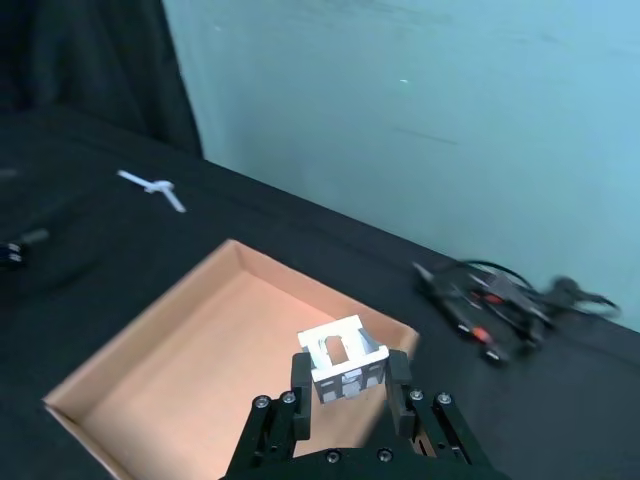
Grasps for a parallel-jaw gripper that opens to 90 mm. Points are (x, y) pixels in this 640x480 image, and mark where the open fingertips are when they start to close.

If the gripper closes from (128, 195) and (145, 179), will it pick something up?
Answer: Yes

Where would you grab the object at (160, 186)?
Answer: [[127, 196], [154, 179]]

